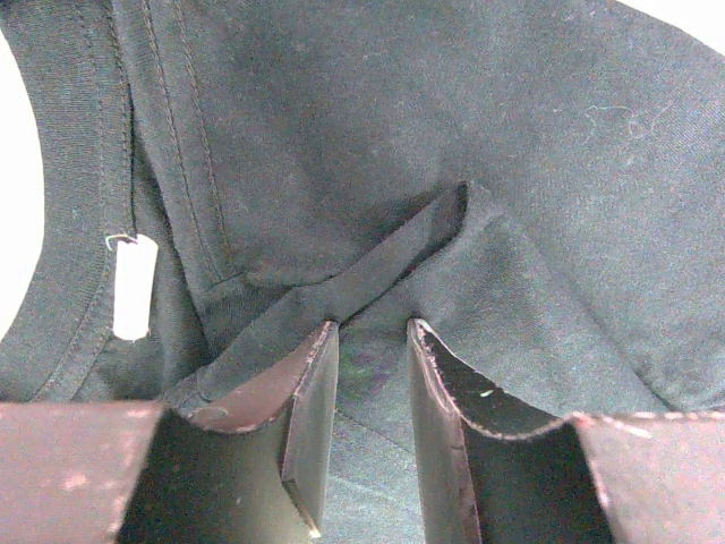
Based on this photo, does the end effector appear left of the small white neck label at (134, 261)? Reply YES or NO.

NO

Moving the black cloth at (496, 170) horizontally to reach the small white neck label: right or left?

Left

Take the small white neck label as the reference point: in the frame, is the black cloth at (496, 170) up or down from it?

Up

